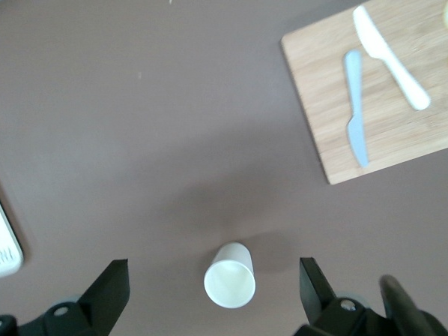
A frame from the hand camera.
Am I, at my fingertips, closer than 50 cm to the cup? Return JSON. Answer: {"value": true}
